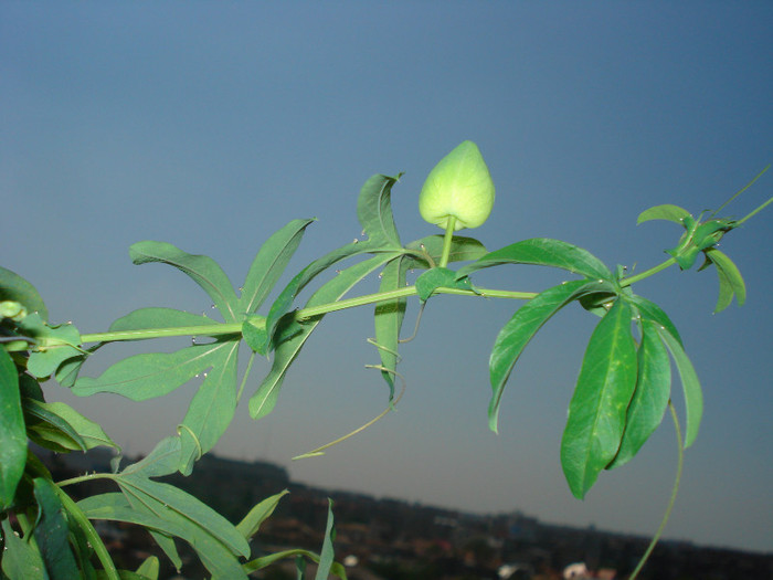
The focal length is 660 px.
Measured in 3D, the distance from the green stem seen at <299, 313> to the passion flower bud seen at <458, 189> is 0.066 m.
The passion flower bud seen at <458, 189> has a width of 0.024 m.
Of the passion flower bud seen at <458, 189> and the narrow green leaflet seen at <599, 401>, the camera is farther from the passion flower bud.
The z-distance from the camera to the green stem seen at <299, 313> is 0.214 m.
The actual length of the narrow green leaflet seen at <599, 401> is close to 0.053 m.
